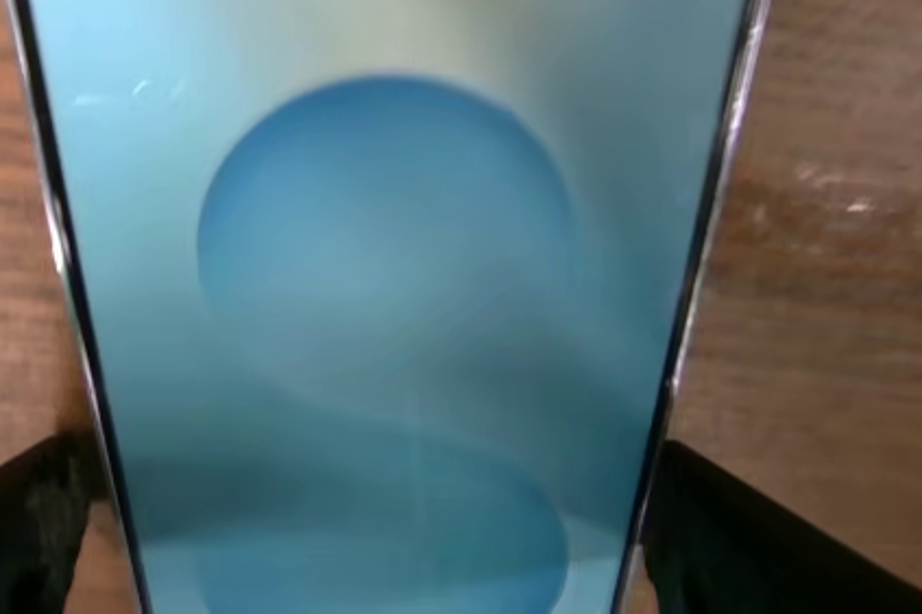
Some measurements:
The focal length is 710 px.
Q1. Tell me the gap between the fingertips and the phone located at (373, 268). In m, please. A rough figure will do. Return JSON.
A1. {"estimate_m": 0.03}

